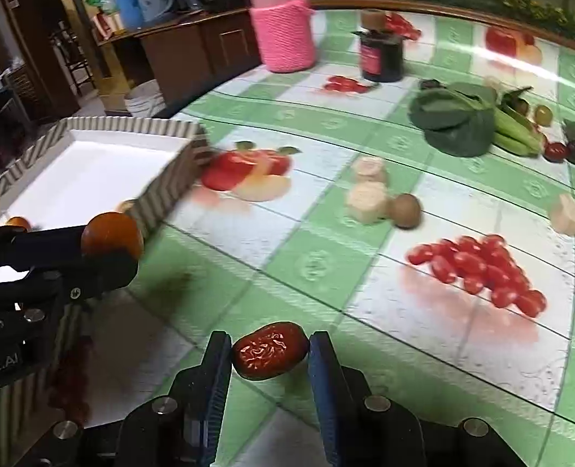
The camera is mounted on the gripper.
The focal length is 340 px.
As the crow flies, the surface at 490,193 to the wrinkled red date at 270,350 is 8 inches.
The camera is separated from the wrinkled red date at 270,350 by 4 inches.
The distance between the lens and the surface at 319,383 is 4 inches.
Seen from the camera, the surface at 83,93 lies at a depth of 134 inches.
